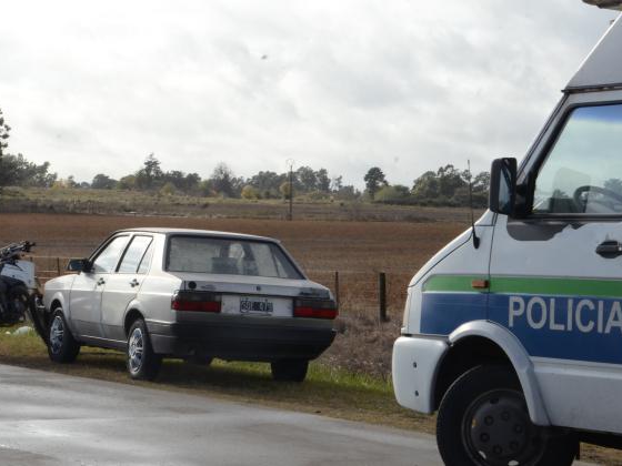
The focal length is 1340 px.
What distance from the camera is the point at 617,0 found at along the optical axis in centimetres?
893

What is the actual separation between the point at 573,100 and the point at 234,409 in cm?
475

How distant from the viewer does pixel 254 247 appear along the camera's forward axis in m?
13.7

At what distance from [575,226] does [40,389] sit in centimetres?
620

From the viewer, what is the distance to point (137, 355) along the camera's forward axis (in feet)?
43.7

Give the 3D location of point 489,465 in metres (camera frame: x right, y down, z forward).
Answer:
(1.02, 1.33, 7.65)

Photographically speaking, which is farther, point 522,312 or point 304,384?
point 304,384

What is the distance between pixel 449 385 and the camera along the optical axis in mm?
8192

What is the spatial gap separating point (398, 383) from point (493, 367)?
27.5 inches

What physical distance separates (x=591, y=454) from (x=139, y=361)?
519 centimetres

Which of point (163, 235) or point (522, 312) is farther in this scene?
point (163, 235)

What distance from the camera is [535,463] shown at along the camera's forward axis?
297 inches

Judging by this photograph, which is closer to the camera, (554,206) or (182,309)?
(554,206)

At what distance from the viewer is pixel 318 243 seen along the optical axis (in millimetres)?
71877

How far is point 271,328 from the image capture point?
507 inches

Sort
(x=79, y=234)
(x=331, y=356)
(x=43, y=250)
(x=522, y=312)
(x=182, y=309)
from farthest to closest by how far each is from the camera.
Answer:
(x=79, y=234), (x=43, y=250), (x=331, y=356), (x=182, y=309), (x=522, y=312)

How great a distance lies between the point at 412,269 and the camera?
45862mm

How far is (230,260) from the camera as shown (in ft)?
44.3

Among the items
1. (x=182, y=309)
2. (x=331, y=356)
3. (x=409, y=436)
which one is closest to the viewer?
(x=409, y=436)

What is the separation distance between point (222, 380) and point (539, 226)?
7.21 metres

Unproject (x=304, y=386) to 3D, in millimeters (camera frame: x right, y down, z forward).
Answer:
(-62, 1563, 13612)

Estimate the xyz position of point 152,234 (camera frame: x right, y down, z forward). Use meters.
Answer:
(-1.64, 0.02, 13.93)

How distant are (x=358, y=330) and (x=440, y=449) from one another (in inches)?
530
